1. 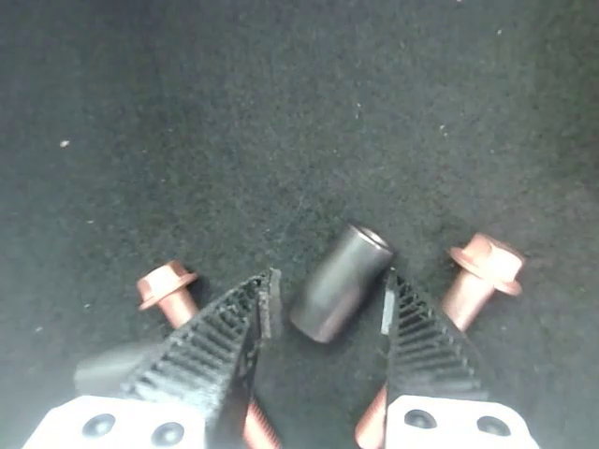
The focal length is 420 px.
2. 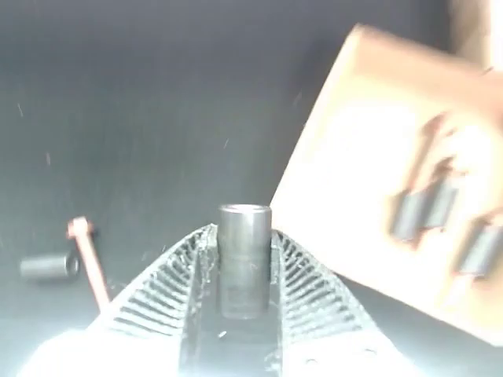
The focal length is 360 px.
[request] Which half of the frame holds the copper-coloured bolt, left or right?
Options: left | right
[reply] left
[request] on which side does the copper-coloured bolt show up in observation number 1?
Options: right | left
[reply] right
